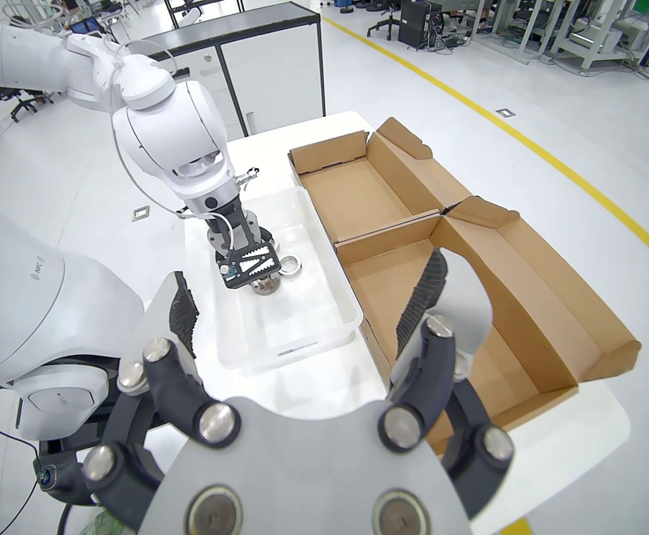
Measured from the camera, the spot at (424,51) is 2.78 m away.
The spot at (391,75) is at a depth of 2.46 m.
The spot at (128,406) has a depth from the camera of 0.07 m.
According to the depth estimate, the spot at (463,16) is 3.21 m from the camera.
